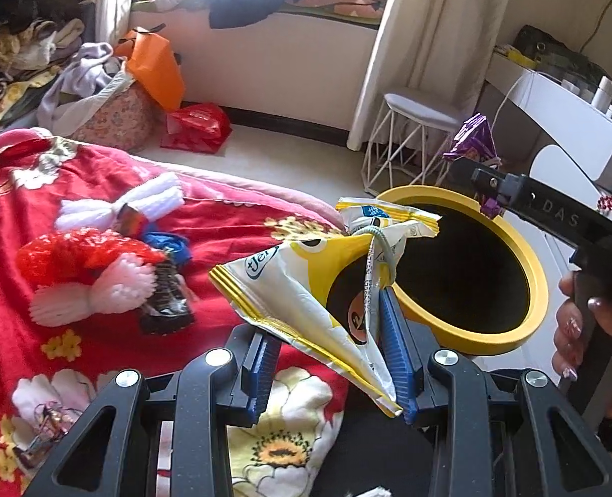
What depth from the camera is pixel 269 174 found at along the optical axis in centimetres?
131.1

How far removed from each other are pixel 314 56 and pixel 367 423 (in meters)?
1.451

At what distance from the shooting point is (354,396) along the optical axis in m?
0.263

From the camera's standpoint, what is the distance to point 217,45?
126.1cm

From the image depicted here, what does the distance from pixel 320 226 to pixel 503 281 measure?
28.9 cm

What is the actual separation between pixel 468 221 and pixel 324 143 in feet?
4.050

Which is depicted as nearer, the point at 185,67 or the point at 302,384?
the point at 302,384

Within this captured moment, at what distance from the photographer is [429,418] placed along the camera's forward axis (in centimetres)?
6.7

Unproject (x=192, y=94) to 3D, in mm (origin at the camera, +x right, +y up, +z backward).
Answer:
(-644, 834, -1471)

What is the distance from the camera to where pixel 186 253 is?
0.278m

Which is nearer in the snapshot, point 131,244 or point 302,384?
point 131,244

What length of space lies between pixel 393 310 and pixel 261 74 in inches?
61.02

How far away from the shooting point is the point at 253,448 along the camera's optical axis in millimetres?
185

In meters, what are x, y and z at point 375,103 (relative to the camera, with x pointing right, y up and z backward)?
(0.277, 0.589, -1.140)

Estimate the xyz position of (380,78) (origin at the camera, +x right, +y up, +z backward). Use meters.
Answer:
(0.285, 0.668, -1.059)

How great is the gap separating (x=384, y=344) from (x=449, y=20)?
1.373 m

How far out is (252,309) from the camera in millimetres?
98

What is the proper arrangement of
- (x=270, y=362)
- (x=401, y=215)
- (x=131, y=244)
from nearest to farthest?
1. (x=270, y=362)
2. (x=401, y=215)
3. (x=131, y=244)

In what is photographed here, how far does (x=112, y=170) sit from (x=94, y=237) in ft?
0.682

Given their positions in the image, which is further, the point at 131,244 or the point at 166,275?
the point at 166,275

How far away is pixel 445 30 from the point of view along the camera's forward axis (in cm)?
94.7

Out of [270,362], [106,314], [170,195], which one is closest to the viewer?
[270,362]

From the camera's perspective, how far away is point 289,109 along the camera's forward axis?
57.93 inches
